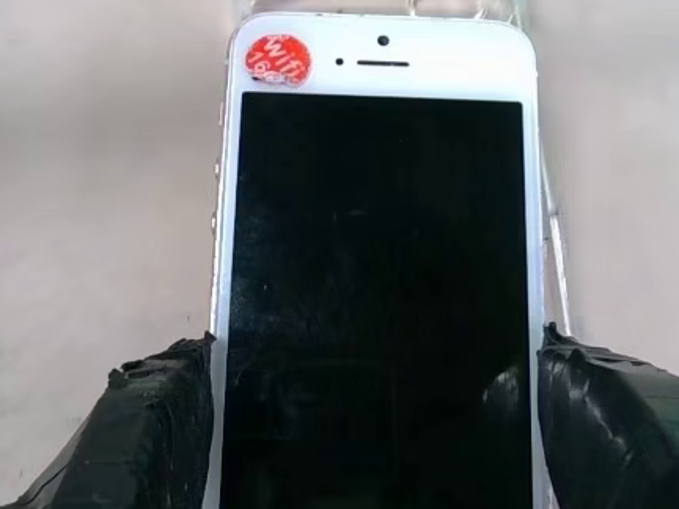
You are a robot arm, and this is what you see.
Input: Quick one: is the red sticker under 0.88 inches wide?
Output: Yes
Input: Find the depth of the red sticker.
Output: About 4.4 inches
